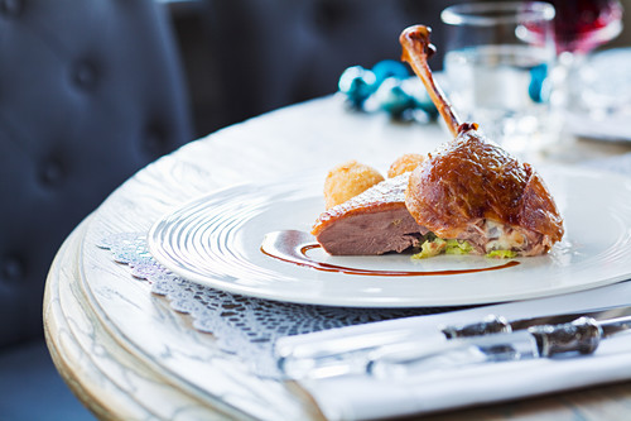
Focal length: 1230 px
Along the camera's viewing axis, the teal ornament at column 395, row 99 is 111.2 cm out.
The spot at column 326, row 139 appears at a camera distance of 106.1 cm.
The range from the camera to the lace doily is 66.2 cm.
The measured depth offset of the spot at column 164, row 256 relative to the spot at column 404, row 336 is 9.2 cm.
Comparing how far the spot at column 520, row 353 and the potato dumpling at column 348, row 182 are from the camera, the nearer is the spot at column 520, row 353.
